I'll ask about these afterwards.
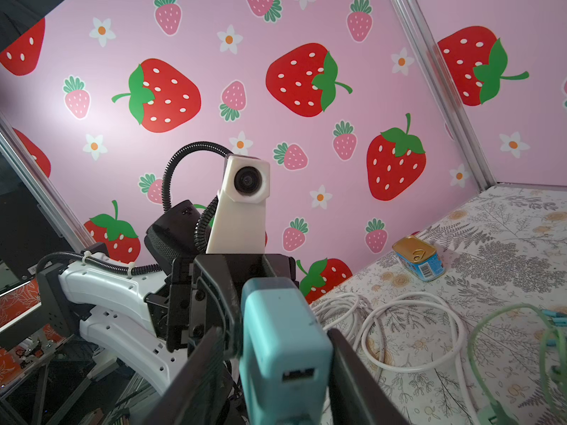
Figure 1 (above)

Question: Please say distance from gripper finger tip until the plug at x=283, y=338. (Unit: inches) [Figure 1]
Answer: approximately 0.7 inches

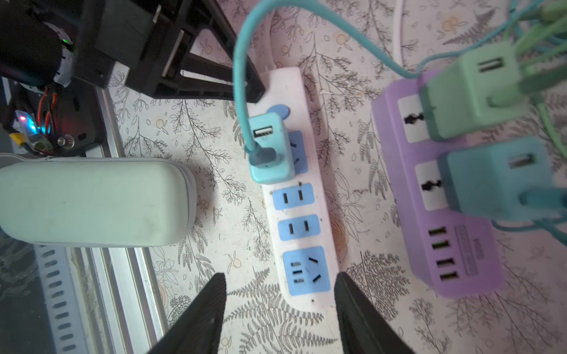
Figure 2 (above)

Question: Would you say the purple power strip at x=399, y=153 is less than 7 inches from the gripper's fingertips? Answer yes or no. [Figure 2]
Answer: yes

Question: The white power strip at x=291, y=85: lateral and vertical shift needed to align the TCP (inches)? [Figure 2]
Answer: 0.5 inches to the right, then 2.9 inches up

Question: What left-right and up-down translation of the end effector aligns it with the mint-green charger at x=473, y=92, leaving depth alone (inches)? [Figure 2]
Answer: 4.2 inches to the right, then 3.0 inches up

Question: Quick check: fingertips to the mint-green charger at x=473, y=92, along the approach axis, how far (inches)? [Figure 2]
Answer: approximately 2.0 inches

